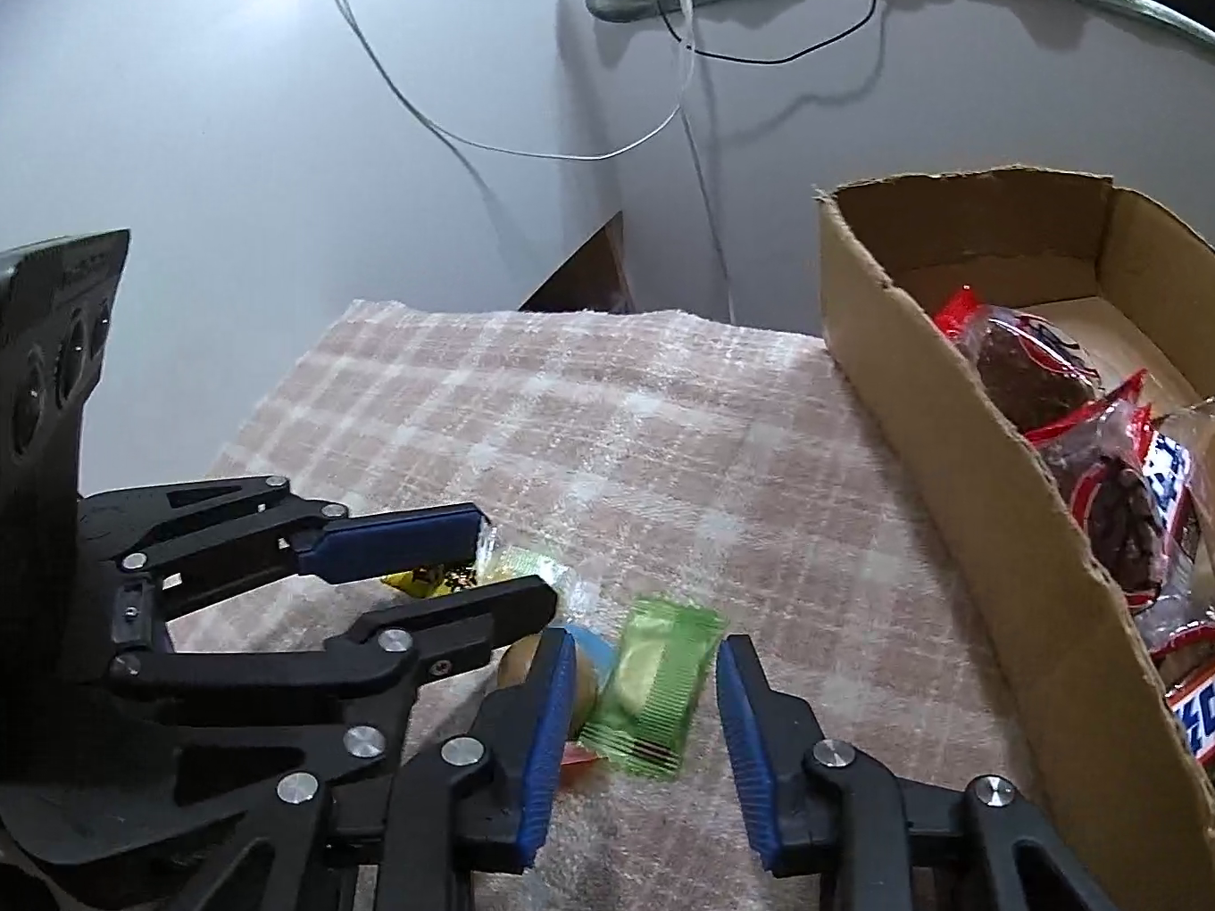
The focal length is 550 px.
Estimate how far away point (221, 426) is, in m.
0.28
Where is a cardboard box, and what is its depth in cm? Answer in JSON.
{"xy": [947, 446], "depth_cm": 11.3}
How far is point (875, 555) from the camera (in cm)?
14.2
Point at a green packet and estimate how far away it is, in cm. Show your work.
Location: (654, 696)
Endpoints: (608, 671), (697, 700)
Size in pixels = sqrt((697 - 608)**2 + (700 - 671)**2) = 94 px
Real size ~ 2.3 cm
Distance from the camera = focal length * real size / size in pixels = 550 * 2.3 / 94 = 13.5 cm
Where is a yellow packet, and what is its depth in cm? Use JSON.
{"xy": [420, 580], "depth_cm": 16.1}
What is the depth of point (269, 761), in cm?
7.3
